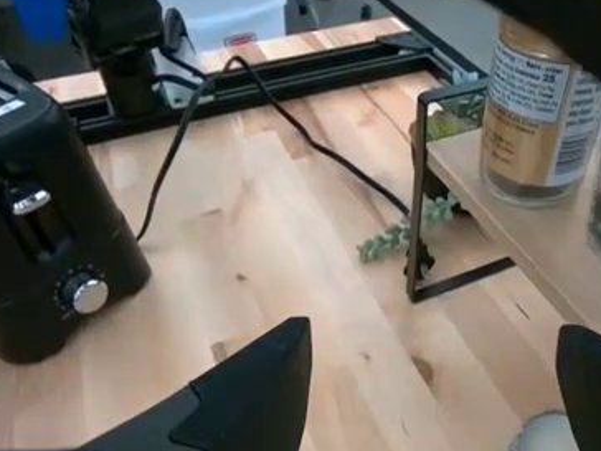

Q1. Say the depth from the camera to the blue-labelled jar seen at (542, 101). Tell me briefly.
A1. About 23.1cm.

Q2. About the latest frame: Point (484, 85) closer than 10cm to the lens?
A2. no

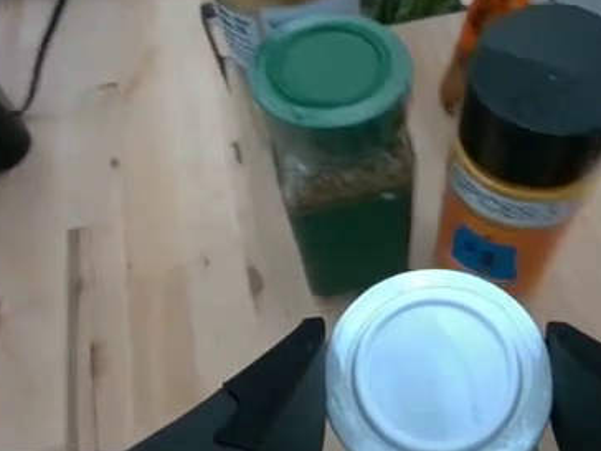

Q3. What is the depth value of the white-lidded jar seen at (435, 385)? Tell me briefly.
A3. Close to 9.5cm.

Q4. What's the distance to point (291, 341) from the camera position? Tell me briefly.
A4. Point (291, 341) sits about 9.4cm away.

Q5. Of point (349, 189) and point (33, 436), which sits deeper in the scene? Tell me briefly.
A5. Point (33, 436) lies farther out.

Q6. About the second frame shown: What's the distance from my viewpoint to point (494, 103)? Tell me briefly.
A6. 12.7cm, roughly.

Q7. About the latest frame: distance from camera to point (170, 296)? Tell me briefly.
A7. Roughly 40.5cm from the viewpoint.

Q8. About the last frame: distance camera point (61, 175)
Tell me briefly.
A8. Its depth is about 48.1cm.

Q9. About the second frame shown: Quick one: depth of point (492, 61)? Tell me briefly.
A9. Around 13.3cm.

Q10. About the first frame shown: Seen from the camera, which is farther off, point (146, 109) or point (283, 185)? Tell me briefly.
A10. Point (146, 109) is further away.

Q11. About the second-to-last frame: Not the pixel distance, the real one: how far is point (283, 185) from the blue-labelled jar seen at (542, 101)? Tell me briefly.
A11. Estimated: 34.4cm.

